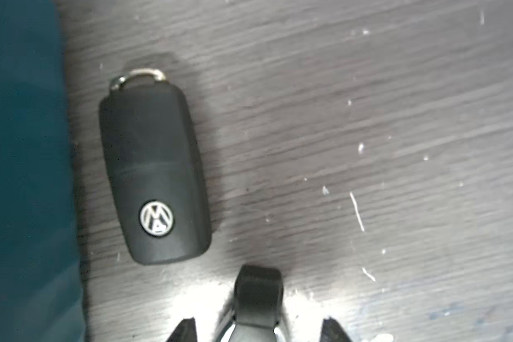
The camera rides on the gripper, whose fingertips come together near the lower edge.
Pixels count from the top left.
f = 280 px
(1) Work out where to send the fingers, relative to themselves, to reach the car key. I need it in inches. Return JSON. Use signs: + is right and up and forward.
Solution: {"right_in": -1.7, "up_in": 2.0, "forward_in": 1.2}
